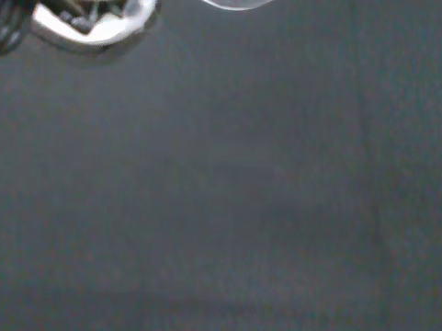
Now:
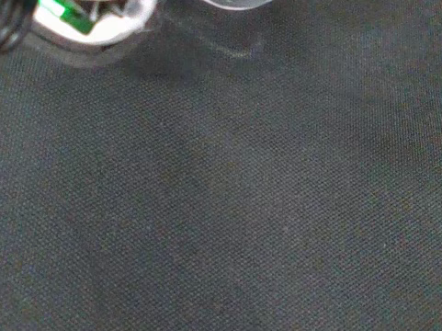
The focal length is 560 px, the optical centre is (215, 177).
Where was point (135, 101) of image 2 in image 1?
[155, 180]
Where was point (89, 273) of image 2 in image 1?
[139, 262]
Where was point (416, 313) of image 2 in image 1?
[298, 278]
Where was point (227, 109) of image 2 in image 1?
[201, 182]
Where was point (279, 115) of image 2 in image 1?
[227, 184]
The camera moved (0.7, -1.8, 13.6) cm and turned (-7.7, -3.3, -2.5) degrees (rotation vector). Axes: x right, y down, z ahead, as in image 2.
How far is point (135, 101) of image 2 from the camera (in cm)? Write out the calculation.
Same point in image 1: (155, 180)
Lens distortion: small
With the camera's turn undone = (155, 180) rotated by (7.7, 3.3, 2.5) degrees = (189, 103)
Disparity in x = 189 - 135 = 54 px
Pixels from centre = 189 - 215 = -26 px
Depth = (focal length * move right - pixels from centre * move ahead) / disparity = (560 * 0.7 - (-26) * 13.6) / 54 = (392 - (-353.6)) / 54 = 745.6 / 54 = 13.8 cm
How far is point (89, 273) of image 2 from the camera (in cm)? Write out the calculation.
Same point in image 1: (139, 262)
Lens distortion: small
With the camera's turn undone = (139, 262) rotated by (7.7, 3.3, 2.5) degrees = (170, 183)
Disparity in y = 183 - 273 = -90 px
Pixels from centre = 183 - 177 = 6 px
Depth = (focal length * move down - pixels from centre * move ahead) / disparity = (560 * (-1.8) - 6 * 13.6) / (-90) = (-1008 - 81.6) / (-90) = -1089.6 / (-90) = 12.1 cm
